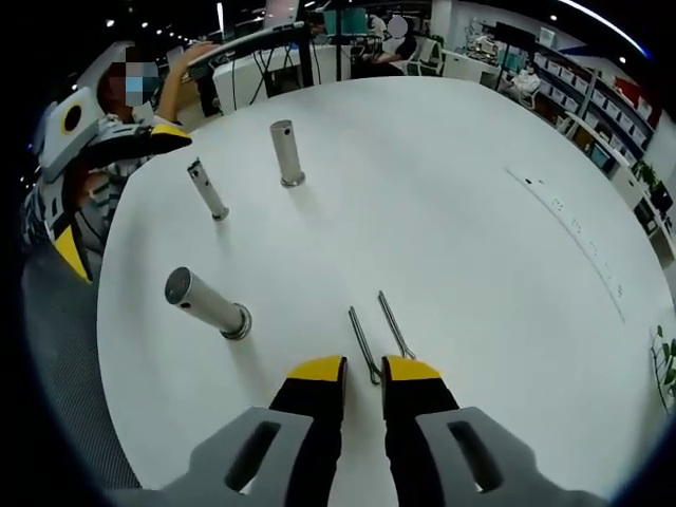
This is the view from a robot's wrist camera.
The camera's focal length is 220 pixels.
Q1. Let me know the depth of the cotter pin at (363, 339). (in millimeters) A rough figure will do. Say it as you would aloud. It may not be in the frame, in which case answer "can't see it".
A1. one hundred thirty-three millimetres

